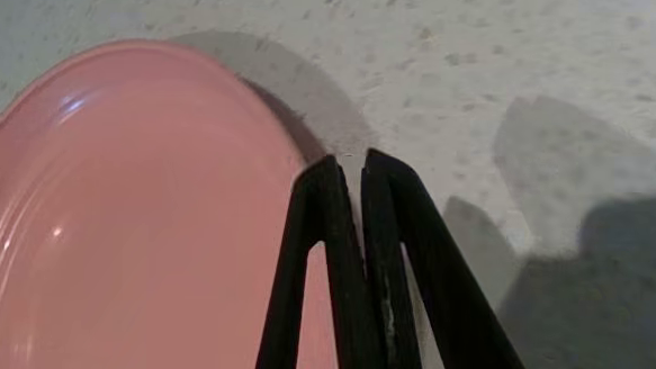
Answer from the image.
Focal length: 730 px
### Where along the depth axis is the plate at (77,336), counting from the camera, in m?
0.241 m

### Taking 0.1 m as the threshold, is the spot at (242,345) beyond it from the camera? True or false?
True

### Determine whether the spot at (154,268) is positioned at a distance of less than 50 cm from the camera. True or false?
True

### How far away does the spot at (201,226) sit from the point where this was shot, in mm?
215 mm

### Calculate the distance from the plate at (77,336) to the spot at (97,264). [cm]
2.5 cm

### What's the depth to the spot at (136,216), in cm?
23.4 cm

